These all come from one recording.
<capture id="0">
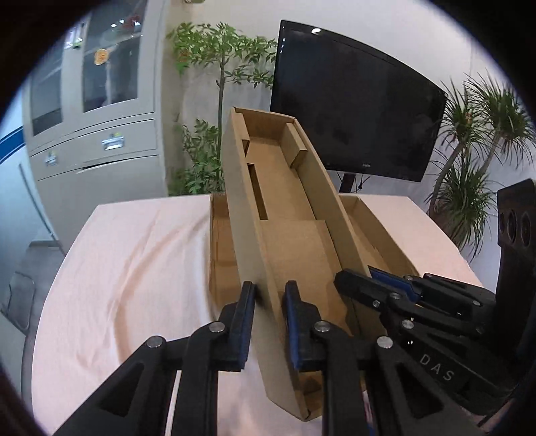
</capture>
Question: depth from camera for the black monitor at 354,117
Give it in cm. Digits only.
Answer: 81.1

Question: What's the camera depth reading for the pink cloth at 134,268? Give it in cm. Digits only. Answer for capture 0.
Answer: 40.2

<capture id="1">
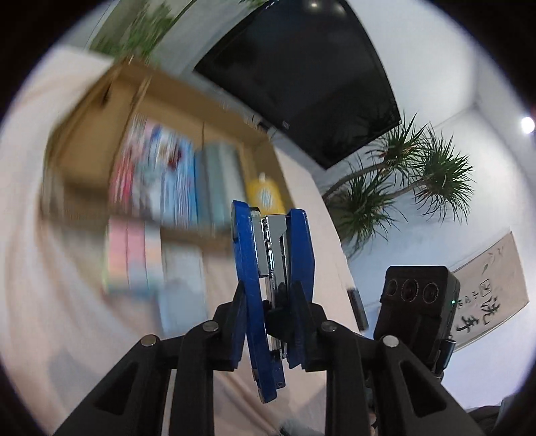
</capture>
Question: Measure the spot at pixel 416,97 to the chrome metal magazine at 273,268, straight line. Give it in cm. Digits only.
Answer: 162.8

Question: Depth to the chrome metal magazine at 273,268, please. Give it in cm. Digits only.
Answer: 12.5

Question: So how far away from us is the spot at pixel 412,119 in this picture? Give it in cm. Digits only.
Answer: 107.7

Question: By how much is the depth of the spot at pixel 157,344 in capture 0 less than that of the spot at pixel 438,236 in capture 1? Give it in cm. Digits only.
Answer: 124.6

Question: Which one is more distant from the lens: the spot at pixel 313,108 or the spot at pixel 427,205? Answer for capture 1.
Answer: spot at pixel 427,205

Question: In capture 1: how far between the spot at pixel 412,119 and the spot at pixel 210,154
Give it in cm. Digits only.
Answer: 151.9

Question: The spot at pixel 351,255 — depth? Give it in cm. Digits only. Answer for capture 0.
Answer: 16.3

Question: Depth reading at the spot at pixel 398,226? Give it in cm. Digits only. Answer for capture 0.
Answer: 64.3

